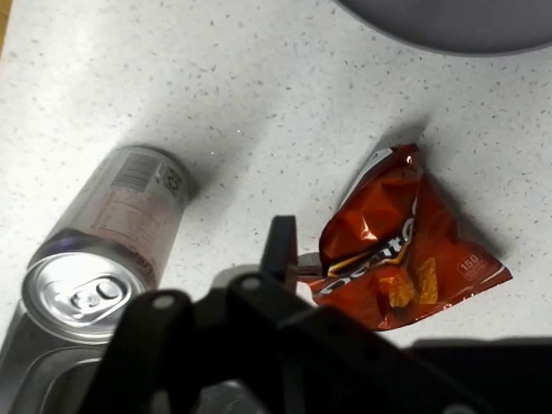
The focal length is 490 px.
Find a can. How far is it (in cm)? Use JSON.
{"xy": [99, 261], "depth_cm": 21.3}
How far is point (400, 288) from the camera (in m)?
0.32
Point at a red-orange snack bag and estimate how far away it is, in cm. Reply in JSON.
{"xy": [403, 267], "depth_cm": 30.0}
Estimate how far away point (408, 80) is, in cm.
29.8
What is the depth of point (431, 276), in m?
0.33
